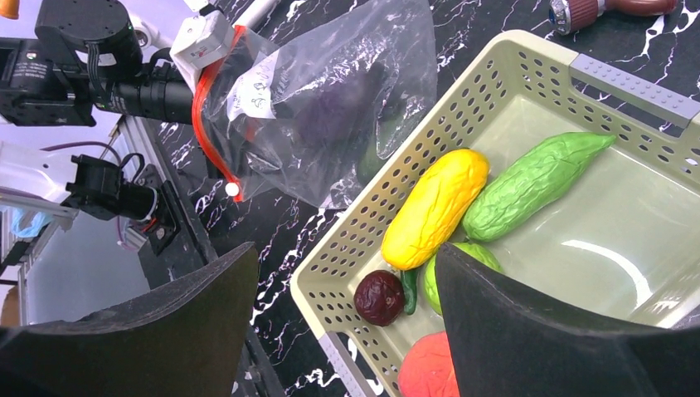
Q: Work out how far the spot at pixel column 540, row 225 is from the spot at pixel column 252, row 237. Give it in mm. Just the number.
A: 360
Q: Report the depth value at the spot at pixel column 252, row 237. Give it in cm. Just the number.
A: 50.3
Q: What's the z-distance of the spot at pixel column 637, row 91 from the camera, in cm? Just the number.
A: 22.4
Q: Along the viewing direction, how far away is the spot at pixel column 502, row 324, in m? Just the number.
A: 0.083
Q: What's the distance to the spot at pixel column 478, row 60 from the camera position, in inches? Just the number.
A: 11.5
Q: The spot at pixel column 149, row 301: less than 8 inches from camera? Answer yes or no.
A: yes
